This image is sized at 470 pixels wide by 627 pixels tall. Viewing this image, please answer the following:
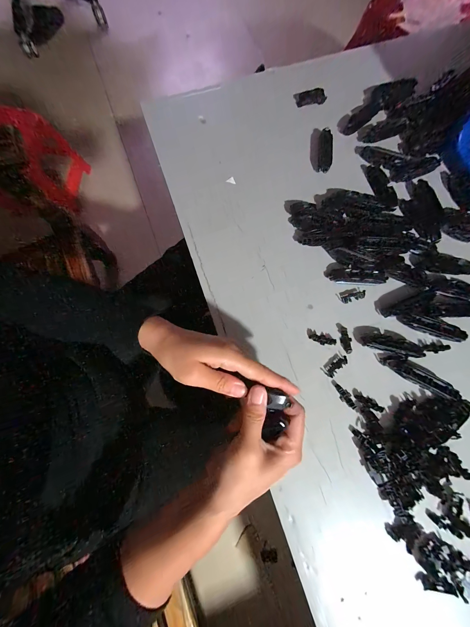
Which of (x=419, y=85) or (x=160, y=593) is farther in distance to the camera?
(x=419, y=85)

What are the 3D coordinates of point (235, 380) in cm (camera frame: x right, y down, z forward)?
(0.0, 6.5, 22.8)

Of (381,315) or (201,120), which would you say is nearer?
(381,315)

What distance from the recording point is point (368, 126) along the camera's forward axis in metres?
0.41

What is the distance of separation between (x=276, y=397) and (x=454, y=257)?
34.3 cm

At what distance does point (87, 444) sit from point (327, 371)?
35.9cm

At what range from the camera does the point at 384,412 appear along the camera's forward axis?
302mm

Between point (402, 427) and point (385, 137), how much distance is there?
17.99 inches

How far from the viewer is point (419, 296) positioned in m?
0.33

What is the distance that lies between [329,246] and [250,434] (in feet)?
0.89

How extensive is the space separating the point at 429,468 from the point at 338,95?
1.862 feet

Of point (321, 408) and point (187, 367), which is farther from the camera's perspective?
point (321, 408)

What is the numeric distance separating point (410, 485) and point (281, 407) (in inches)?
7.95

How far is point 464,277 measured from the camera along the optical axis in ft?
1.11

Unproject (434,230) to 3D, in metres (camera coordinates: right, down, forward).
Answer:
(0.296, -0.124, 0.353)

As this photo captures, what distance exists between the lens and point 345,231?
33.6cm

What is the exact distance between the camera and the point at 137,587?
0.21 meters

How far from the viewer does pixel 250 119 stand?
41.0 cm

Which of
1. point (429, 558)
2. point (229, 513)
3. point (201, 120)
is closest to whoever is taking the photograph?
point (229, 513)

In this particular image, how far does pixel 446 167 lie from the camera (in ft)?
1.24

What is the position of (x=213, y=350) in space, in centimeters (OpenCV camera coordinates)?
(-2.0, 3.4, 22.3)

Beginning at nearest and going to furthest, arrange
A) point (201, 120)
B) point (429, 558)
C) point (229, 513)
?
point (229, 513)
point (429, 558)
point (201, 120)

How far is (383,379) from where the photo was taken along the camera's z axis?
0.31 metres
